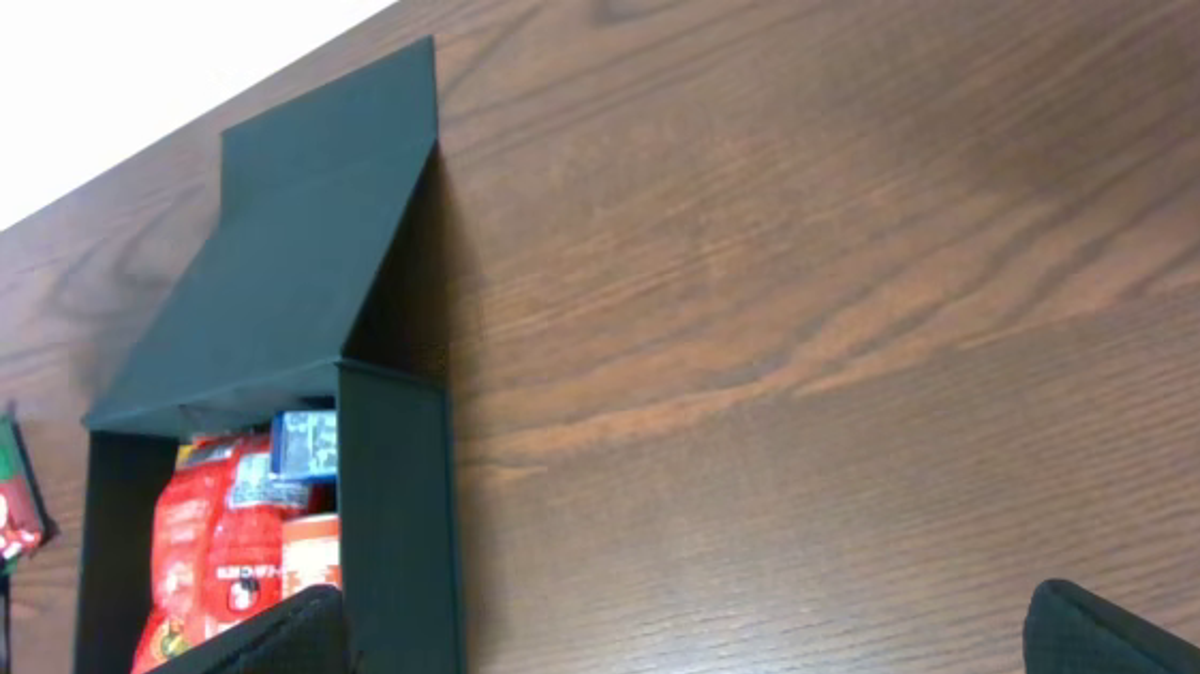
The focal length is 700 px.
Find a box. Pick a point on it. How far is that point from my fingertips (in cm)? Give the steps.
Where the fingertips would meet: at (676, 636), depth ≈ 9.5 cm
Box: at (259, 345), depth ≈ 37.4 cm
Ahead = object depth - fingertip depth = 37.4 - 9.5 = 27.9 cm
Right of the fingertips ≈ -22.7 cm
Down from the fingertips ≈ -5.4 cm
Distance = √(ahead² + right² + down²) = √(27.9² + (-22.7)² + (-5.4)²) = 36.4 cm
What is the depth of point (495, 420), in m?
0.393
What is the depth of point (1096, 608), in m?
0.082
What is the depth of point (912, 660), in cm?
29.5
